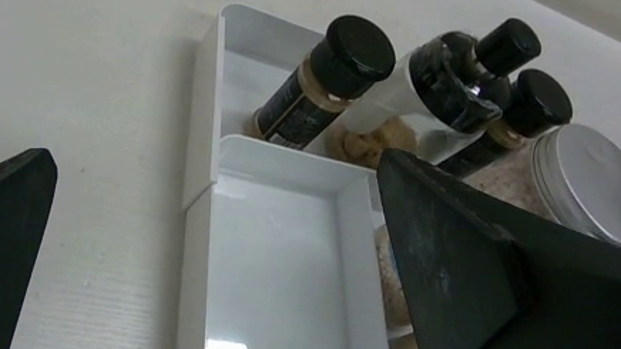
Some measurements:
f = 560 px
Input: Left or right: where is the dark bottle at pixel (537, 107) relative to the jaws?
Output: Right
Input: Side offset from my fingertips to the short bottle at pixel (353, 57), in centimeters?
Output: Right by 6.6 cm
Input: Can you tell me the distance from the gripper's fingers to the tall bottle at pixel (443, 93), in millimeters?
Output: 198 mm
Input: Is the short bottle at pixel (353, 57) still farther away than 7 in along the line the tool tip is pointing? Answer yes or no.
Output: No
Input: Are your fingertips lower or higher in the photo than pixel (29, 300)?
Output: Higher
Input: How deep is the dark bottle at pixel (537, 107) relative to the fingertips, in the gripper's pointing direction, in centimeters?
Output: 12.7 cm
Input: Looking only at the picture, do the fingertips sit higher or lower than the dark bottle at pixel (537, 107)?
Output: Lower
